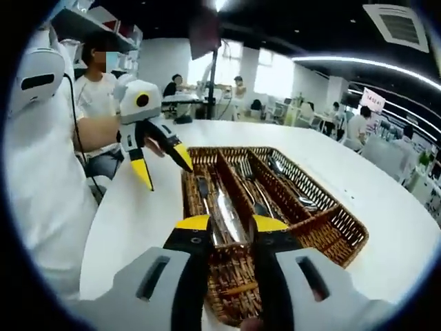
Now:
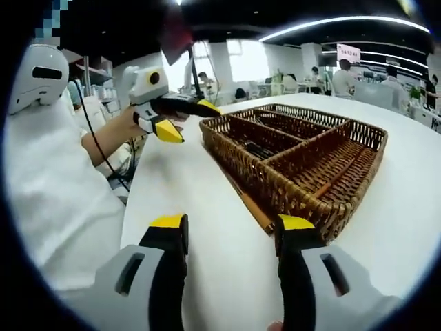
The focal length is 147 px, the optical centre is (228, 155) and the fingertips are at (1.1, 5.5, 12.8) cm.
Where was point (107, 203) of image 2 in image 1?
[82, 209]
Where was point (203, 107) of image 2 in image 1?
[176, 154]
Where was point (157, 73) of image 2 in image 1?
[146, 95]
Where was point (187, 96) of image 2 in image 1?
[170, 129]
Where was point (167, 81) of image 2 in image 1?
[158, 102]
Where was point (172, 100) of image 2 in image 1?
[156, 129]
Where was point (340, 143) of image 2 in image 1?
[315, 227]
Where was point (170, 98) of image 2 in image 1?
[155, 125]
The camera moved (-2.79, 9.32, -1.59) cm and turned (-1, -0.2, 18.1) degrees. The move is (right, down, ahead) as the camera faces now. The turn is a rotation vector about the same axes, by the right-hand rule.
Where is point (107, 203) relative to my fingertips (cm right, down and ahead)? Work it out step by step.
Same point in image 1: (82, 209)
Lens distortion: too large to triangulate
Depth ≈ 16.7 cm
Right of the camera ≈ -19.6 cm
Down from the camera ≈ 7.9 cm
Offset = (right, down, depth) − fingertips = (-19.6, 7.9, 16.7) − (1.1, 5.5, 12.8) = (-20.7, 2.4, 3.9) cm
Between the fingers? no
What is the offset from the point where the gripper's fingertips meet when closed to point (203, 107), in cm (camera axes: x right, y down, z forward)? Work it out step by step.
Same point in image 1: (176, 154)
Lens distortion: small
Corrected for the turn = (176, 154) rotated by (1, 0.2, -18.1) degrees = (178, 168)
Parallax in y = 168 − 107 = 61 px
Pixels from centre = 168 − 155 = 13 px
Depth = (focal length × move down − pixels from centre × move ahead) / parallax = (147 × 9.32 − 13 × (-1.59)) / 61 = (1370.04 − (-20.67)) / 61 = 1390.71 / 61 = 22.8 cm
Right of the camera ≈ -4.1 cm
Down from the camera ≈ -7.8 cm
Offset = (right, down, depth) − fingertips = (-4.1, -7.8, 22.8) − (1.1, 5.5, 12.8) = (-5.2, -13.3, 10.0) cm
Between the fingers? no
